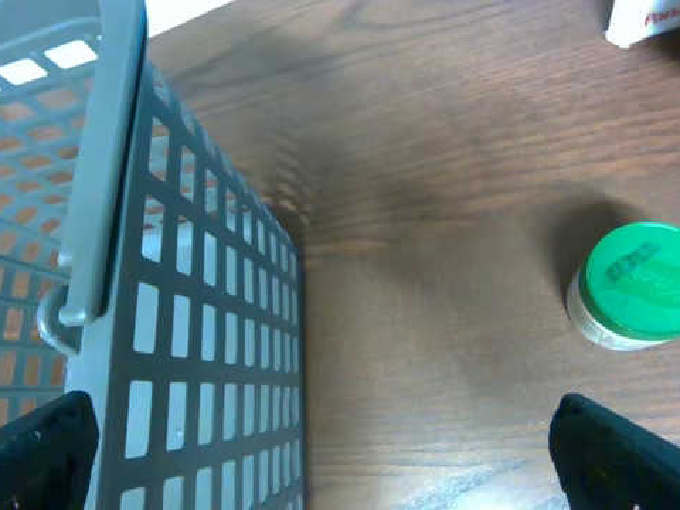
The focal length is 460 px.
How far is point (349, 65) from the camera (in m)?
0.465
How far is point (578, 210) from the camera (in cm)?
35.4
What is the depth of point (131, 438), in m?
0.159
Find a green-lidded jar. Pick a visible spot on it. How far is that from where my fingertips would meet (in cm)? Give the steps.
Where the fingertips would meet: at (320, 418), depth: about 9.5 cm
Green-lidded jar: at (648, 285), depth: about 25.1 cm
Forward = object depth - fingertip depth = 25.1 - 9.5 = 15.6 cm
Right of the fingertips: about 17.9 cm
Down from the fingertips: about -1.7 cm
Distance = sqrt(forward^2 + right^2 + down^2) = sqrt(15.6^2 + 17.9^2 + (-1.7)^2) = 23.8 cm
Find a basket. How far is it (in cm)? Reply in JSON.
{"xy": [71, 224], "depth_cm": 13.4}
